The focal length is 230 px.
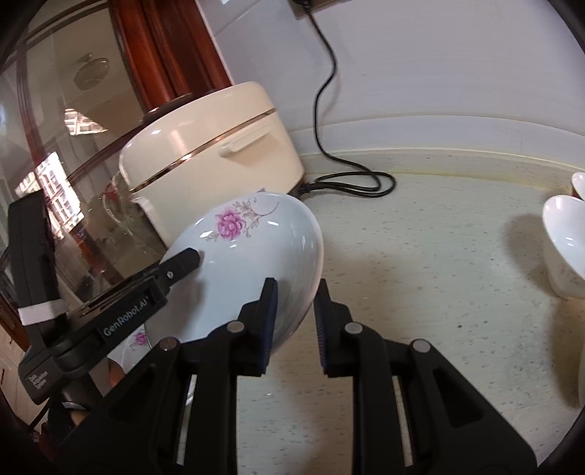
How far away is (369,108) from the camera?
0.315 meters

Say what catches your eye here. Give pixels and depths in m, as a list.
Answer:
- counter (421,256): 0.204 m

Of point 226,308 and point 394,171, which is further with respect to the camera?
point 394,171

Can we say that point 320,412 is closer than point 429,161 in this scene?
Yes

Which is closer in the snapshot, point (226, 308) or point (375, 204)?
point (226, 308)

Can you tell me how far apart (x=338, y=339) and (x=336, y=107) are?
1.241 feet

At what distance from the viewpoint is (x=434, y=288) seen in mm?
170

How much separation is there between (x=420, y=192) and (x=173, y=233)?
0.339 meters

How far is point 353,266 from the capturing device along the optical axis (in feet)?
0.756

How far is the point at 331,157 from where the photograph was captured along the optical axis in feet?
1.341

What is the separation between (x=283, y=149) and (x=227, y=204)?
0.546 ft

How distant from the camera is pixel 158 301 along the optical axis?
10.4 centimetres

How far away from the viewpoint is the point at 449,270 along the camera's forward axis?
176mm

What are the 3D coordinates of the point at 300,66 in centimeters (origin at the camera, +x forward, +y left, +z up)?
(32.6, -1.0, 29.5)

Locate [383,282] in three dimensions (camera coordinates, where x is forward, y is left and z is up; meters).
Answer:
(0.199, -0.085, -0.049)

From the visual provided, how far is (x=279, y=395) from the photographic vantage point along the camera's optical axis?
14.6 centimetres

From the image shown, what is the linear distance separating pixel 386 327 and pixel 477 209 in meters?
0.195

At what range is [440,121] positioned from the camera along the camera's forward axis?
256 mm
